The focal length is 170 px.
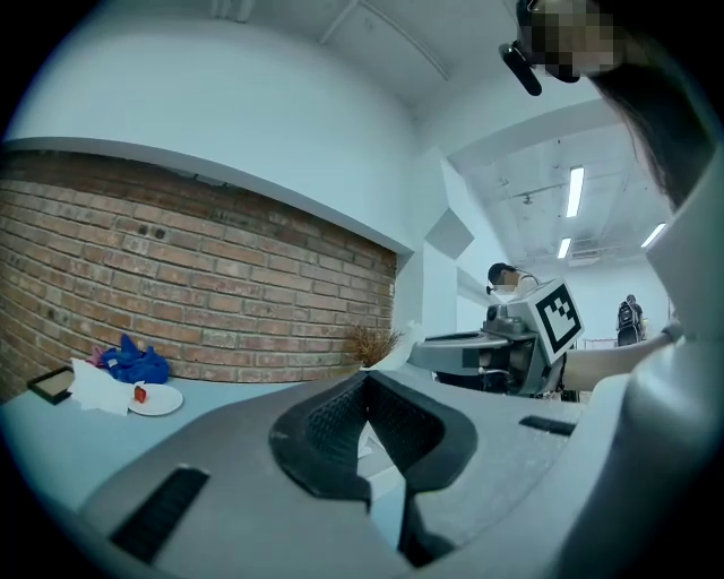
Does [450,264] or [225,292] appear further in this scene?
[450,264]

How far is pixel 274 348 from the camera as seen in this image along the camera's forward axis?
0.558 m

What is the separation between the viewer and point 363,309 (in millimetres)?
829

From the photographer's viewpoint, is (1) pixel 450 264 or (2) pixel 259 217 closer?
(2) pixel 259 217

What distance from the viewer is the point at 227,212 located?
48.4 cm

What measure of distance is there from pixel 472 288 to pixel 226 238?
2184 mm

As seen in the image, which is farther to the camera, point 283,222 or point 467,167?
point 467,167

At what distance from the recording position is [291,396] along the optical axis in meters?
0.067

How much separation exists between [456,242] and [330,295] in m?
0.834

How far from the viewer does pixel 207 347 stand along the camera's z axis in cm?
41.9

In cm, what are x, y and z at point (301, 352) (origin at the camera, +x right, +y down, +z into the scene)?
(-24.0, 24.7, 62.1)

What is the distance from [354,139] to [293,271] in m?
0.738

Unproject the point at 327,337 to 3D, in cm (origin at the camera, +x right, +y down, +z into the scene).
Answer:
(-15.1, 20.6, 69.6)

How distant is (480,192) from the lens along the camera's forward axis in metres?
2.268

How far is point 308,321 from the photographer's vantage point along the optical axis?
65.1 cm

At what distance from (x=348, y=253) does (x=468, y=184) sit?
247.9 centimetres

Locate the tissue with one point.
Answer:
[397,350]

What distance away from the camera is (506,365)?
0.426ft
